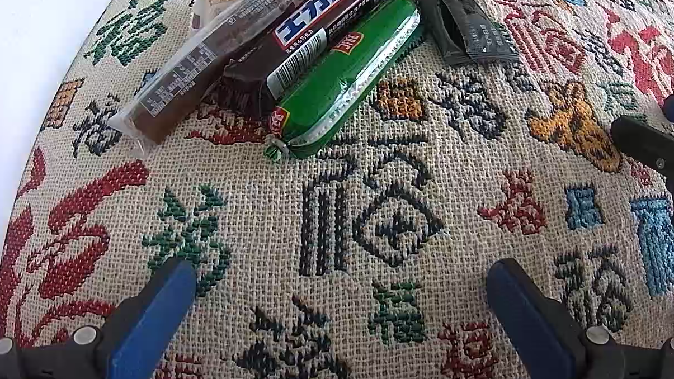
**Question:** If I poke the black sachet at column 469, row 29 on its left side, will it slide toward the centre of the photo?
**Answer:** No

**Question:** If the aim is to nudge the dark brown chocolate bar at column 312, row 35 so it ends up nearer the black sachet at column 469, row 29, should the gripper contact the dark brown chocolate bar at column 312, row 35 on its right or left side from the camera's perspective?
**Answer:** Left

